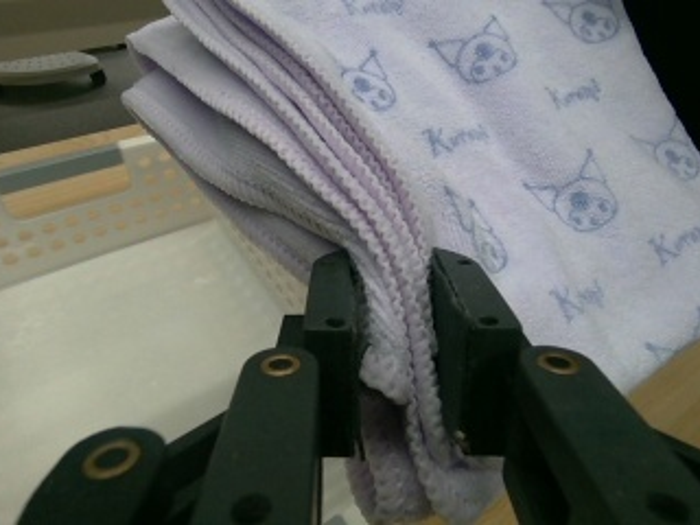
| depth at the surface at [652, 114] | 182 millimetres |
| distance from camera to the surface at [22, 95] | 1647 millimetres |
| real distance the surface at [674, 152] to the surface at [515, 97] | 68 millimetres |
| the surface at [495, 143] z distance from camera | 157 millimetres |
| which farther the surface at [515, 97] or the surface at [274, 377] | The surface at [515, 97] |
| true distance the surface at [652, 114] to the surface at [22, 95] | 2011 millimetres |
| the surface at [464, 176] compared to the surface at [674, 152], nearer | The surface at [464, 176] |
